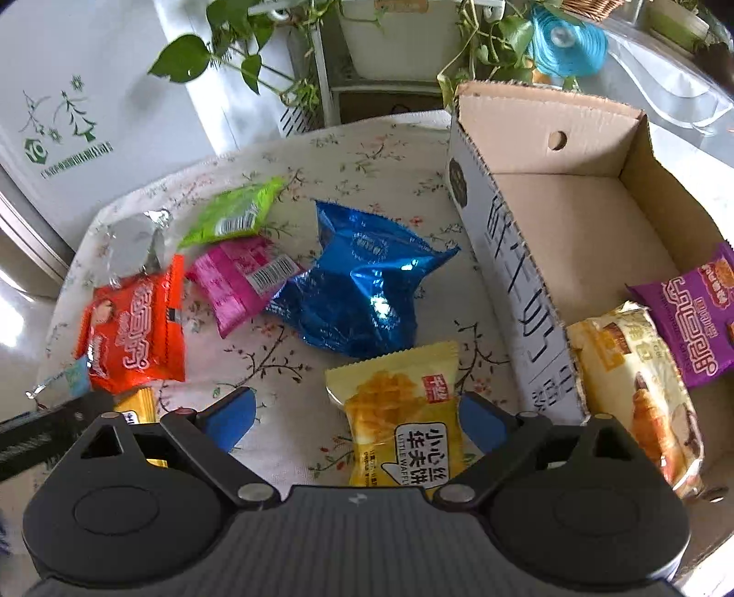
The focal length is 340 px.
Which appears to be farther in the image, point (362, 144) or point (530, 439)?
point (362, 144)

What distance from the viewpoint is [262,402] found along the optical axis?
0.187 meters

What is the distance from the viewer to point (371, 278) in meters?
0.167

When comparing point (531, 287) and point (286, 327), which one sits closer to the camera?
point (531, 287)

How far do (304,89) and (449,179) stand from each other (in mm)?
173

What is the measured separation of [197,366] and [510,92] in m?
0.282

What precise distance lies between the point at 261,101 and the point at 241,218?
11.12 inches

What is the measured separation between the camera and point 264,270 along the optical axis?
8.67 inches

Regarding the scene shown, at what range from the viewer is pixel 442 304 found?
208 mm

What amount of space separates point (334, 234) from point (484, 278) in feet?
0.330

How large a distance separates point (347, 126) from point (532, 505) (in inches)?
14.90

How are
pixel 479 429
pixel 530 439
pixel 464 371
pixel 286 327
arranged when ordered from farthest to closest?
pixel 286 327, pixel 464 371, pixel 479 429, pixel 530 439

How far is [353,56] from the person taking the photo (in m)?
0.469

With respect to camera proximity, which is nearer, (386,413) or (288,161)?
(386,413)

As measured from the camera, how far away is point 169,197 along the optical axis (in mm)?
313

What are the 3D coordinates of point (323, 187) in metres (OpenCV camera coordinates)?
(-0.029, -0.110, 0.281)

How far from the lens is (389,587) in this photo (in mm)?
35

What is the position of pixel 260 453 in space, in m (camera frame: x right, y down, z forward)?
(-0.053, 0.077, 0.172)

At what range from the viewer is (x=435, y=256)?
0.179 meters

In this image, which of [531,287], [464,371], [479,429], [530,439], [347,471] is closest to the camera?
[530,439]

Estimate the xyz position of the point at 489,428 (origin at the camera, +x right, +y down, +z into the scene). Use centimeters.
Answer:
(4.3, 3.7, 10.0)

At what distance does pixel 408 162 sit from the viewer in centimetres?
29.0

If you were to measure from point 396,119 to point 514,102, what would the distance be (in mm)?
175
